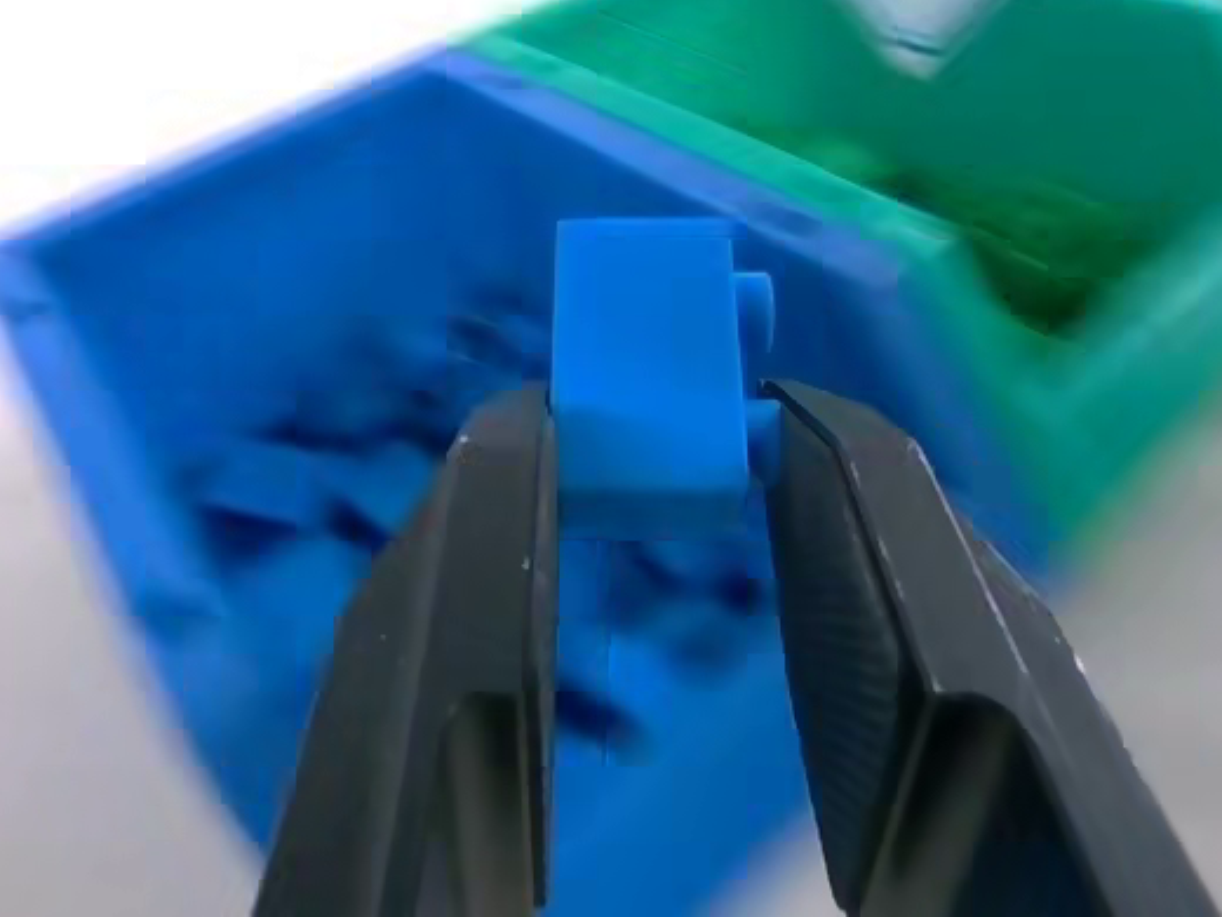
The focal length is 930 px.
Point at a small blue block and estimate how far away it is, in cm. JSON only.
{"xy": [645, 356], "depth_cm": 9.3}
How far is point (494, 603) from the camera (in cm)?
6.2
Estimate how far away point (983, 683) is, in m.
0.057
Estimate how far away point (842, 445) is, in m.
0.076
